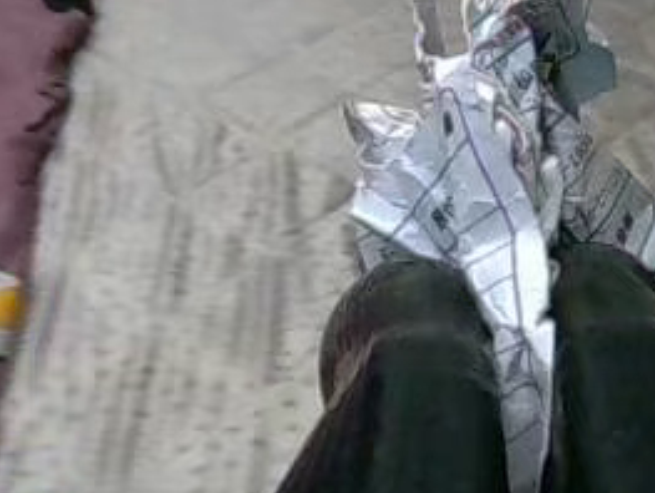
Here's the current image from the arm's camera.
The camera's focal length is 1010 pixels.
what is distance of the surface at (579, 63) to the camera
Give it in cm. approx. 10.7 centimetres
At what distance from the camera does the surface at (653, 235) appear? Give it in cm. approx. 11.5 centimetres
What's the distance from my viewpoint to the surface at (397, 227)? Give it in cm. approx. 9.6 centimetres
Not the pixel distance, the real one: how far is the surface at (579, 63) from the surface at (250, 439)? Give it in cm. approx. 48.3 centimetres
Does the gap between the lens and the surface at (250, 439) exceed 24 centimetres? yes
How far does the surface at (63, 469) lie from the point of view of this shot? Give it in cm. approx. 56.1 centimetres
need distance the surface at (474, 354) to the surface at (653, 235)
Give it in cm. approx. 5.2 centimetres
